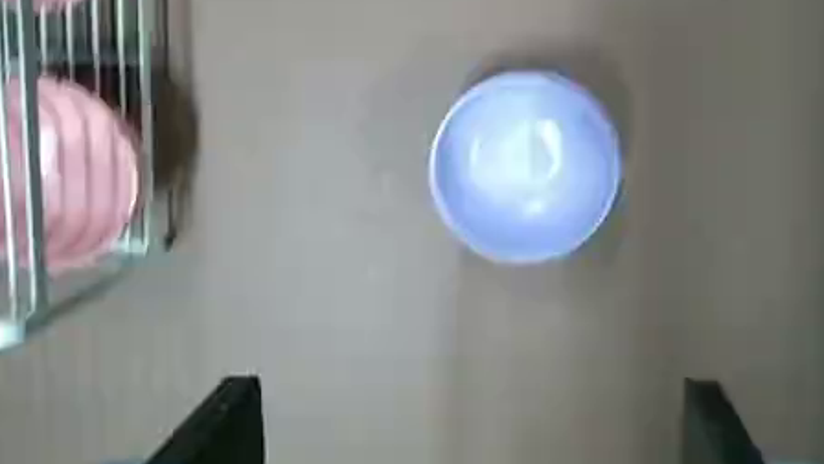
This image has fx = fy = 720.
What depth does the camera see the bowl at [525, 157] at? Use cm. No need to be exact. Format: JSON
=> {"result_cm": 55}
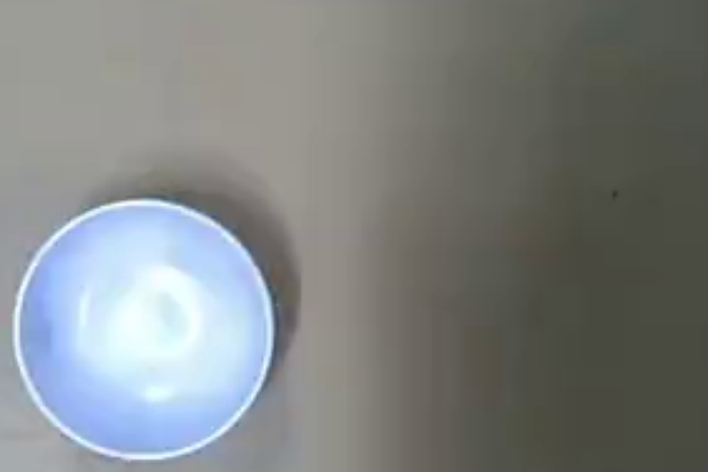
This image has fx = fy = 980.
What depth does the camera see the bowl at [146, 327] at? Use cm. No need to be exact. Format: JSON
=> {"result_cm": 55}
